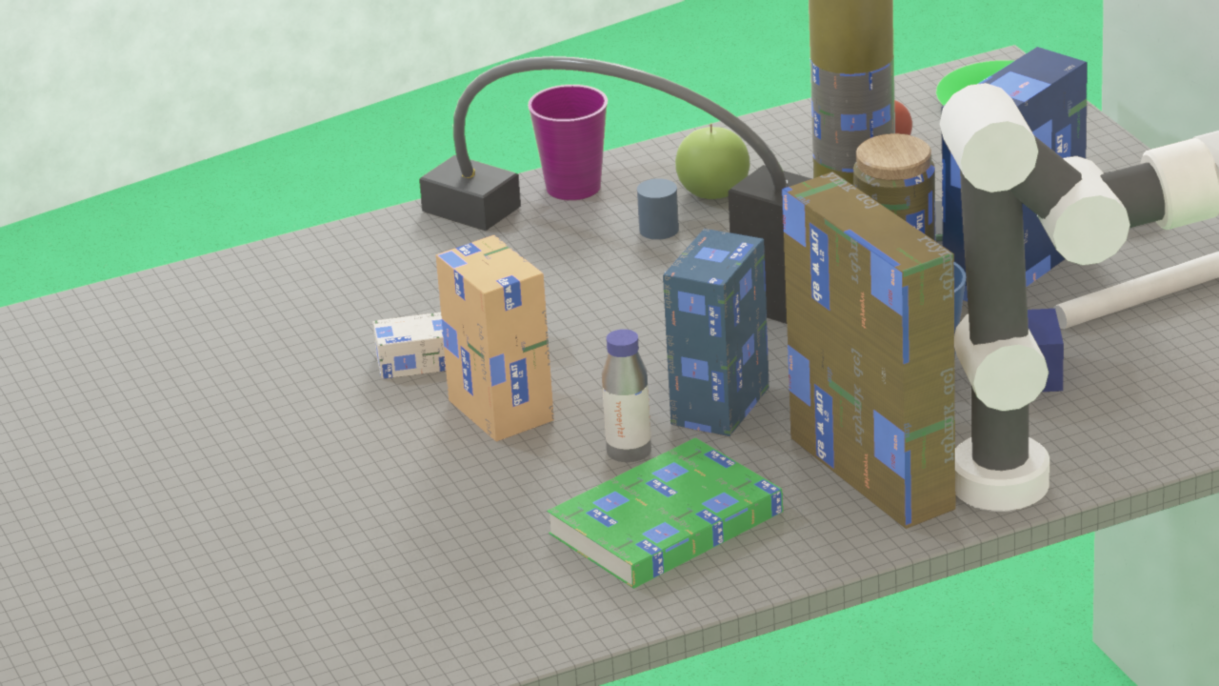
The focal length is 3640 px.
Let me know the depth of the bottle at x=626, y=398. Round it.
3.4 m
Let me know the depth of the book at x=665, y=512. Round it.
3.3 m
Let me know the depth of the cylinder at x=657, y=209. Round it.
3.8 m
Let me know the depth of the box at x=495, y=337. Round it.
3.4 m
